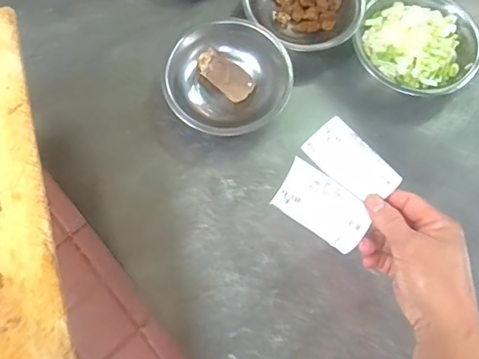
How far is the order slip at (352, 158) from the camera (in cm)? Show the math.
Opposite edges: (316, 131), (386, 197)
True span ~ 8.3 cm
Span in the image = sqrt((386 - 316)**2 + (197 - 131)**2) = 96 px
Focal length ~ 480 px
Depth = focal length * true span / span in the image = 480 * 8.3 / 96 = 41.5 cm
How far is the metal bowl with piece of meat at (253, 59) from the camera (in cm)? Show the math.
Opposite edges: (163, 77), (293, 77)
True span ~ 13.7 cm
Span in the image = 293 - 163 = 130 px
Depth = focal length * true span / span in the image = 480 * 13.7 / 130 = 50.6 cm
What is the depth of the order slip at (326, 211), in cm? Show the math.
Opposite edges: (284, 178), (366, 234)
True span ~ 8.2 cm
Span in the image = sqrt((366 - 284)**2 + (234 - 178)**2) = 99 px
Depth = focal length * true span / span in the image = 480 * 8.2 / 99 = 39.8 cm
